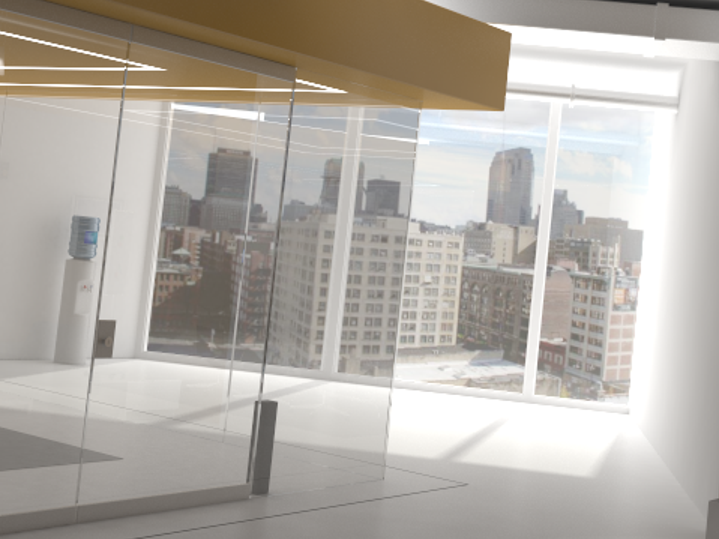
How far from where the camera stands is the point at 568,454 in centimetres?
1423

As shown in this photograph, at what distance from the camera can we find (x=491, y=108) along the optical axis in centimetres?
1159

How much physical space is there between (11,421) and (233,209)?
7.58 feet

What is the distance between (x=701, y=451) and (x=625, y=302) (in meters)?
7.05

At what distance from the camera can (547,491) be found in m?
11.8

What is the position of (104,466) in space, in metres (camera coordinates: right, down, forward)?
(-1.69, 1.30, 8.99)

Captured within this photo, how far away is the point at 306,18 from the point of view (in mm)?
9402

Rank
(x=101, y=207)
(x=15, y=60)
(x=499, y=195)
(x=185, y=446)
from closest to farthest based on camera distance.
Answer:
(x=15, y=60), (x=101, y=207), (x=185, y=446), (x=499, y=195)

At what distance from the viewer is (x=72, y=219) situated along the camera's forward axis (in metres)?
8.54

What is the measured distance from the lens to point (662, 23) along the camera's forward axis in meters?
11.8

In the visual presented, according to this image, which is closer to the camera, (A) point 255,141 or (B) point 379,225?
(A) point 255,141

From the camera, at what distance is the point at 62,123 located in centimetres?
839

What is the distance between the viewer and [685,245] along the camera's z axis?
14.2 meters

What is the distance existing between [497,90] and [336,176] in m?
1.85

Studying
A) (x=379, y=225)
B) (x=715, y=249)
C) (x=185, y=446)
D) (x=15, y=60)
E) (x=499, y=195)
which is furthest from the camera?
(x=499, y=195)

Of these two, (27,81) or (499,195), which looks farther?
(499,195)

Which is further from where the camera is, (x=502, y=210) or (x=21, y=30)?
(x=502, y=210)

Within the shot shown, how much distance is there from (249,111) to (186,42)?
825mm

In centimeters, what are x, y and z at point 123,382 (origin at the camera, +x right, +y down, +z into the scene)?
(-158, 75, 904)

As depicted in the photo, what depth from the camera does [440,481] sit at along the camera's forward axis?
11797 mm

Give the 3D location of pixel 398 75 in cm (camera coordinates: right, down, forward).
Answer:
(31, -152, 1036)

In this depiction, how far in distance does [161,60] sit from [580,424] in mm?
9603

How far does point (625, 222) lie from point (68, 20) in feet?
38.7
